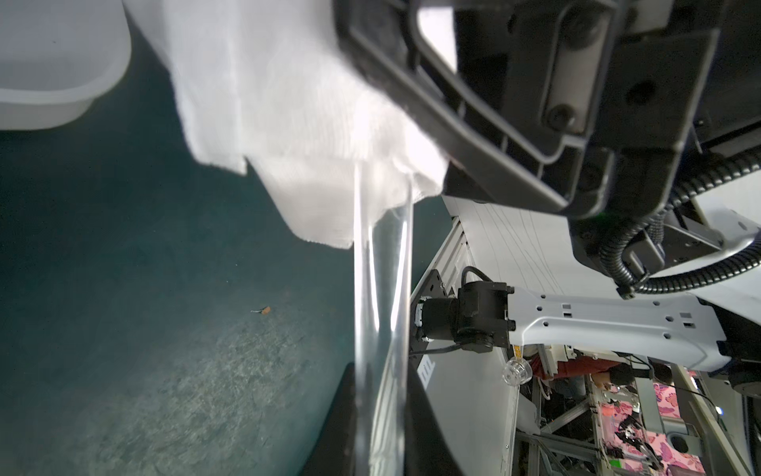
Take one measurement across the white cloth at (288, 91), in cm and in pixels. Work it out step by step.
Actual size ≈ 3.5 cm
Opposite edges: (195, 159), (341, 53)
Apparent size = √((341 − 195)² + (159 − 53)²) = 180 px
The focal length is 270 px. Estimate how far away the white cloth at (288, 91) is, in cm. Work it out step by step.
Distance = focal length × actual size / apparent size = 270 × 3.5 / 180 = 5.2 cm
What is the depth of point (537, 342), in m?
0.341
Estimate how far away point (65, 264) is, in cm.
16.3
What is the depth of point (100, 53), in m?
0.155
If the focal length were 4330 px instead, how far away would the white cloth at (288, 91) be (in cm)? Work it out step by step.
Distance = focal length × actual size / apparent size = 4330 × 3.5 / 180 = 84.2 cm
